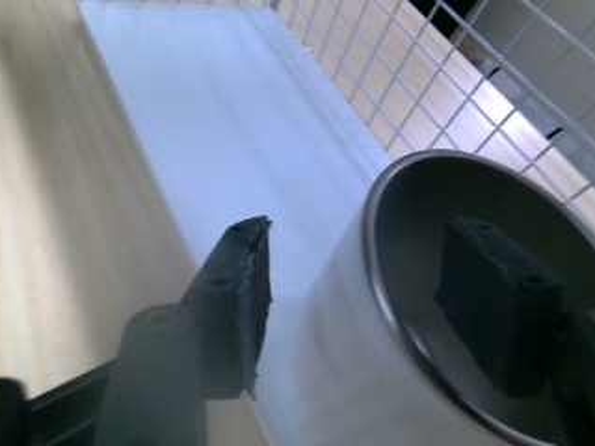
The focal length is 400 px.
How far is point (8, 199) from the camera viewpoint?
0.202 meters

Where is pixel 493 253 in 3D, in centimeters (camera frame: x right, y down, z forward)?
(4.1, 0.6, 8.2)

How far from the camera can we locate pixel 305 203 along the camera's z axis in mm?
247

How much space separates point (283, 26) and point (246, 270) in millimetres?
336

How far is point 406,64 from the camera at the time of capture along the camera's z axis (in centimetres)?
39.4

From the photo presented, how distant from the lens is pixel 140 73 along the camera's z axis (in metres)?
0.270

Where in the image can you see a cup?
(411, 268)

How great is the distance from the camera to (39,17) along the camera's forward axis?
0.932ft

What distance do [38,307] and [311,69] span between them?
257mm

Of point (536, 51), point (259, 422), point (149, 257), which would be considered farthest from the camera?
point (536, 51)

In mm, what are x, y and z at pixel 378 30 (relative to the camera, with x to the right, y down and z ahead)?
(85, -201, 416)

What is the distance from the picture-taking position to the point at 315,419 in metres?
0.170

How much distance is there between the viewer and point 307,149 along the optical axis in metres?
0.275

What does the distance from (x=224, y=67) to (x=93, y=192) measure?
0.463ft

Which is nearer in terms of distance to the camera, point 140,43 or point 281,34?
point 140,43

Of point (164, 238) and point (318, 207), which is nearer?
point (164, 238)

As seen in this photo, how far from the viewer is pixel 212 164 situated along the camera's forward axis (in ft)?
0.803

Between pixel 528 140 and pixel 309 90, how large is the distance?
22.2 centimetres
